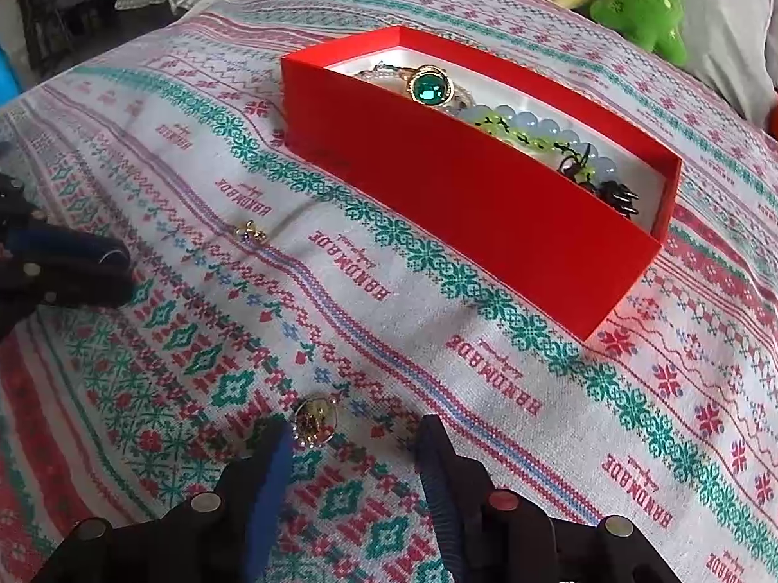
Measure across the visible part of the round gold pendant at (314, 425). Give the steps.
Physical span ≈ 1.7 cm
Edges: (308, 396), (320, 447)
Span in the image = √((320 - 308)² + (447 - 396)²) = 52 px
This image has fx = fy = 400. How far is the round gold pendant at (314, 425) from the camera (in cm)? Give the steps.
Depth = focal length · physical span / span in the image = 400 · 1.7 / 52 = 13.1 cm
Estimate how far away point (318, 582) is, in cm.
8.7
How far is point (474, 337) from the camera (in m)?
0.136
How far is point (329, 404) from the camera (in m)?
0.126
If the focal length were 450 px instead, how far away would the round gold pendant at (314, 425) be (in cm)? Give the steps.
Depth = focal length · physical span / span in the image = 450 · 1.7 / 52 = 14.7 cm
